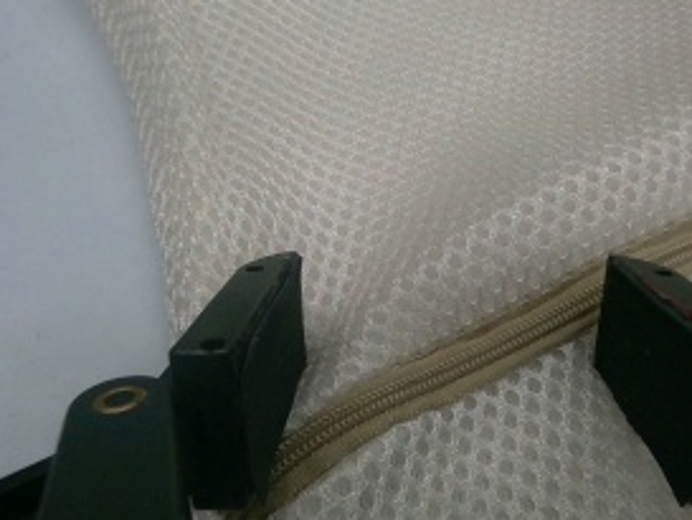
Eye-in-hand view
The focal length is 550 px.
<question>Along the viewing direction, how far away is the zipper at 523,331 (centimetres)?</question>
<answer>9.2 cm.</answer>
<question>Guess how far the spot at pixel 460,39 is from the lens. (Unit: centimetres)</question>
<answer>14.9 cm.</answer>
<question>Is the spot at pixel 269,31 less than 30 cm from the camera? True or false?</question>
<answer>True.</answer>
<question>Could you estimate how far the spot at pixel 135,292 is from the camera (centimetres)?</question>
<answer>12.1 cm.</answer>
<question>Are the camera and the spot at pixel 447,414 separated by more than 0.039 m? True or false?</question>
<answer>True.</answer>
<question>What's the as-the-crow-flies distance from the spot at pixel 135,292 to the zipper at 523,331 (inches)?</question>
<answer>3.2 in.</answer>
